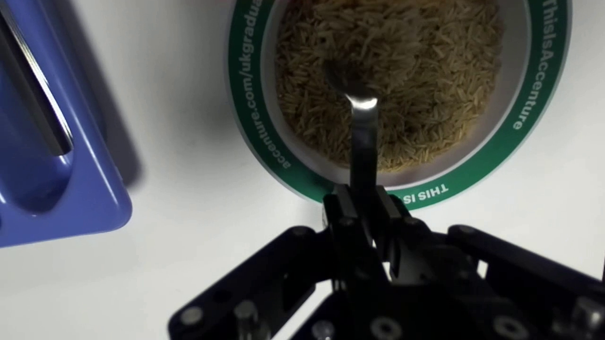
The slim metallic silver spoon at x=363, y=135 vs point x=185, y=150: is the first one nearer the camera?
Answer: yes
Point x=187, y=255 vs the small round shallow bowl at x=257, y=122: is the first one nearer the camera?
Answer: no
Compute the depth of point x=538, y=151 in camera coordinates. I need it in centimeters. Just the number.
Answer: 22.7
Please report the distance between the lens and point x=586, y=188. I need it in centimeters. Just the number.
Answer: 23.8
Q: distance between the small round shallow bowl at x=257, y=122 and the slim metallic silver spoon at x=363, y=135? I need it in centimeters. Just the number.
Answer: 5.5
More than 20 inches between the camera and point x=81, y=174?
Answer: no
